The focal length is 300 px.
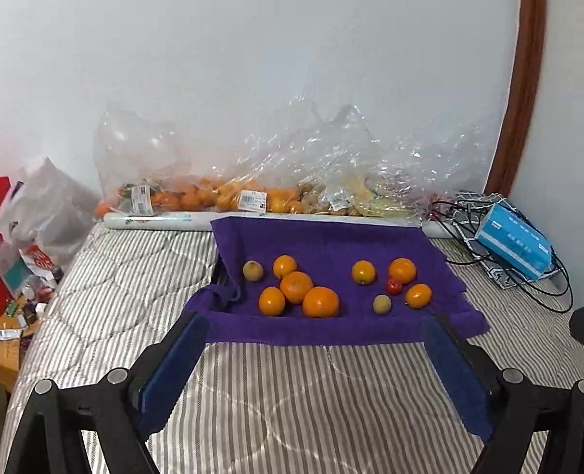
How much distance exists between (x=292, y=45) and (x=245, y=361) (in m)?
0.53

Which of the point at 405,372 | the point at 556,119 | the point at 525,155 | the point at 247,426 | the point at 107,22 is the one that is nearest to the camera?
the point at 247,426

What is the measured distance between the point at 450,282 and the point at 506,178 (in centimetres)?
51.2

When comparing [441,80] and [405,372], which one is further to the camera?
[441,80]

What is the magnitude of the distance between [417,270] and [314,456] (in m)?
0.32

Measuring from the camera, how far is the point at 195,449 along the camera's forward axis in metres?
0.21

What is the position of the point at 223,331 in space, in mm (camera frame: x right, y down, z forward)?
(-78, 106, 314)

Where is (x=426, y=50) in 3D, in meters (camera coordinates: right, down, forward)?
(0.283, -0.407, 0.498)

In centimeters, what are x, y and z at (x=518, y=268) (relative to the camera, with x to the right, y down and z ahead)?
(42.1, 6.0, 43.4)

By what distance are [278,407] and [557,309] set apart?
0.51m

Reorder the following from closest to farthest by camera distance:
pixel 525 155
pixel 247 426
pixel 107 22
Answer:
pixel 247 426 < pixel 107 22 < pixel 525 155

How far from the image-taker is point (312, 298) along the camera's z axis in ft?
1.10

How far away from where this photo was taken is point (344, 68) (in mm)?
515

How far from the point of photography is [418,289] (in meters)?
0.37

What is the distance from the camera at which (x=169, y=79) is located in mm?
486

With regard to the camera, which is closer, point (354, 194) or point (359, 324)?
point (359, 324)

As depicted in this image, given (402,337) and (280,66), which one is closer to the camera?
(402,337)

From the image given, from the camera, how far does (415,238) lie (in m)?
0.48

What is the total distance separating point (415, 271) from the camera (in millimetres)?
405

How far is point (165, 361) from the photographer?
3.14 inches

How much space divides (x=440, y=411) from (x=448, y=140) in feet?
1.99

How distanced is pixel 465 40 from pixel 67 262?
1.02m

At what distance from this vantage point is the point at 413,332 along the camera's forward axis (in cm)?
32.4
